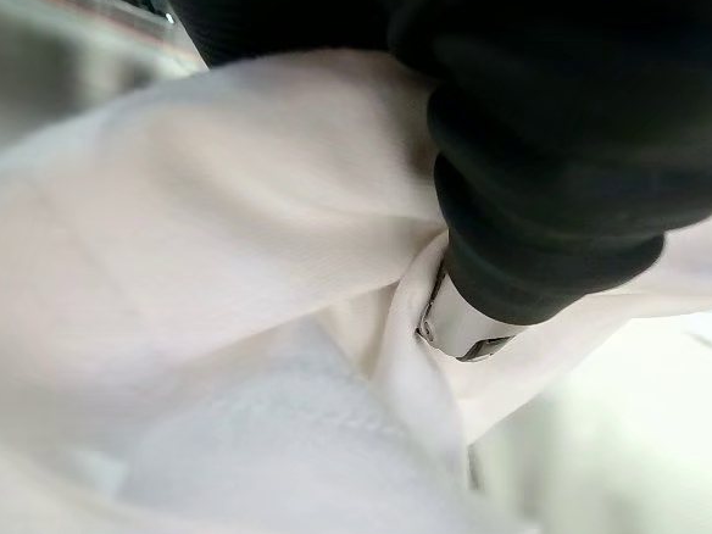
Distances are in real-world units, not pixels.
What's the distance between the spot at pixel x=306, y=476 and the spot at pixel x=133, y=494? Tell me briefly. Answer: ~4.2 cm
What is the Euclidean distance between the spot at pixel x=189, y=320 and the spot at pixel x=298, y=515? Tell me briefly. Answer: It comes to 5.7 cm.
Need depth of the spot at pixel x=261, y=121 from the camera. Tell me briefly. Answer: Depth: 8.2 cm.
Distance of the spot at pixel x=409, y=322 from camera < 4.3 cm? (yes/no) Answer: no
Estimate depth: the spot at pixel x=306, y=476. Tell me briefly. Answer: That's 9.6 cm.
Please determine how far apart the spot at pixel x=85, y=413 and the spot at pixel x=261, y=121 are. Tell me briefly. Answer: Around 8.6 cm, point to point.
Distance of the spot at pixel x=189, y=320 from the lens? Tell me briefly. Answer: 9.6 cm, roughly.
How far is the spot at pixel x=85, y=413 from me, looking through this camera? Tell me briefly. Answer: I'd say 9.8 cm.
